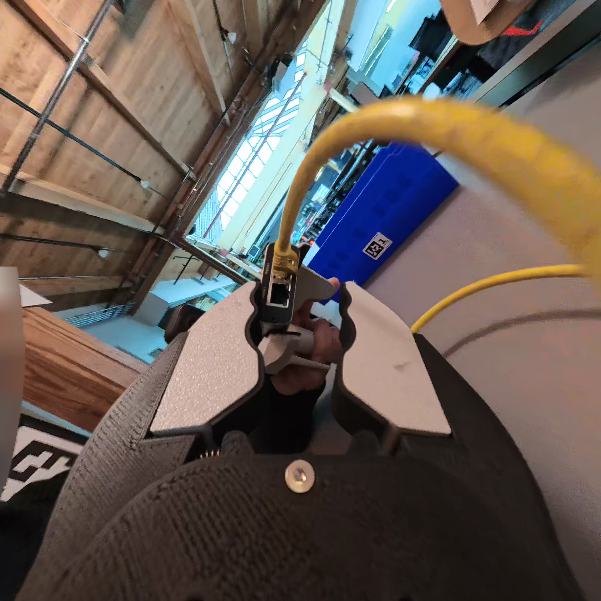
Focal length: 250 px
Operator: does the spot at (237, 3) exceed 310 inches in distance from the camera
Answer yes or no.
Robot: no
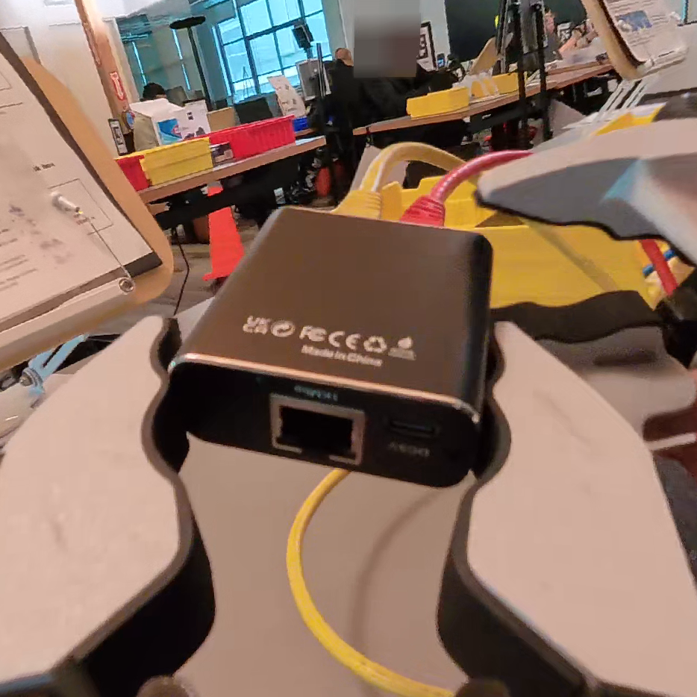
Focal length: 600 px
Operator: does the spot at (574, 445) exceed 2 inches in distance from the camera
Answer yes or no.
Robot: yes
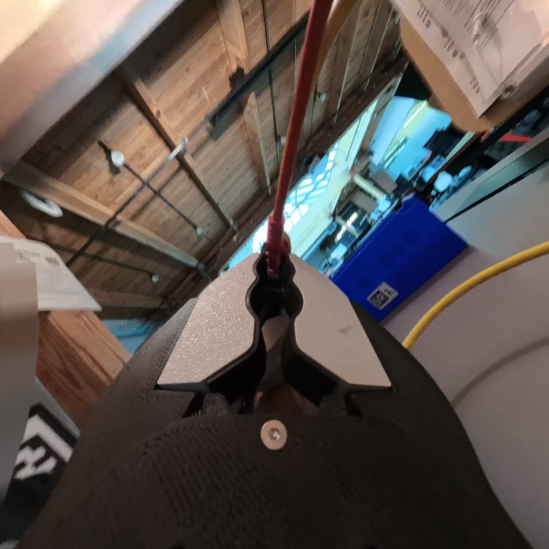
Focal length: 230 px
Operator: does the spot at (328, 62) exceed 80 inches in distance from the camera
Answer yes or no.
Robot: yes
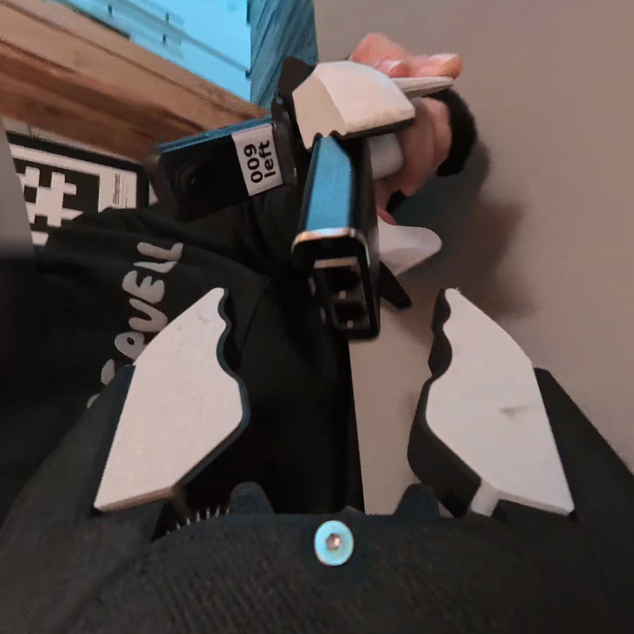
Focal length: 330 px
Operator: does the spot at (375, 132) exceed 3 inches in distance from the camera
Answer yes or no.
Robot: yes
